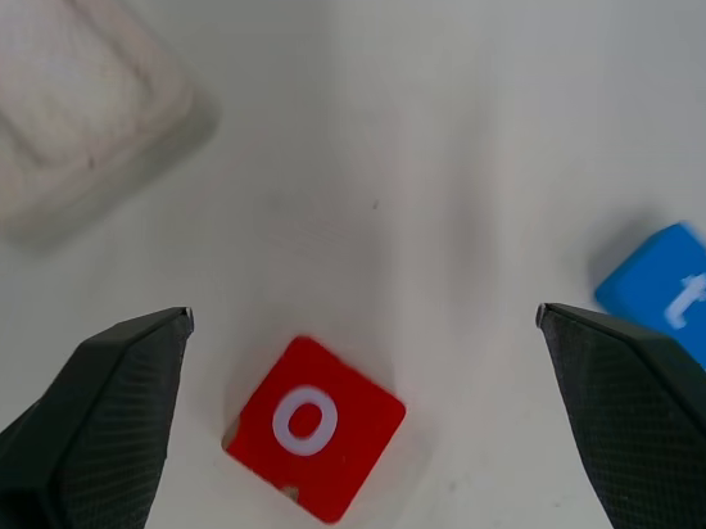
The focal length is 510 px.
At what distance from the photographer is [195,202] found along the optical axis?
0.425 ft

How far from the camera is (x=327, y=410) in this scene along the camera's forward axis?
4.64 inches

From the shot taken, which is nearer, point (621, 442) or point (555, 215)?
point (621, 442)

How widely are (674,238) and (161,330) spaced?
12.5 centimetres

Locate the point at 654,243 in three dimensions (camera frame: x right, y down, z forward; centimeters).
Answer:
(7.8, -0.5, 13.1)

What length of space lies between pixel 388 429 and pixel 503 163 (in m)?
0.081

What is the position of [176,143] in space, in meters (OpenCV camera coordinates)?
(-0.046, -0.032, 0.132)

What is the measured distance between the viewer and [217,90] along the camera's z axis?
0.139 m

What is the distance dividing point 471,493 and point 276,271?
73 millimetres

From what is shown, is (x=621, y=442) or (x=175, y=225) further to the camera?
(x=175, y=225)

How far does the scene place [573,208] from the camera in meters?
0.145

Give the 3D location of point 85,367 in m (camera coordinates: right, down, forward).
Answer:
(-0.038, 0.015, 0.069)

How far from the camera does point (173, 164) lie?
131 mm

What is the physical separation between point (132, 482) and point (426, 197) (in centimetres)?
10.1

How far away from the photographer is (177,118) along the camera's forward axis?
134mm

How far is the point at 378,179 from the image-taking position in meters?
0.140

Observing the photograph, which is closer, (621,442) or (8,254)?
(621,442)

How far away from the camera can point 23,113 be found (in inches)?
5.06

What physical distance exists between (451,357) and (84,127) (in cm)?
11.1

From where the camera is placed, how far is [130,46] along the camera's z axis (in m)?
0.139

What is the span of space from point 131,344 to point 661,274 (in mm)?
123
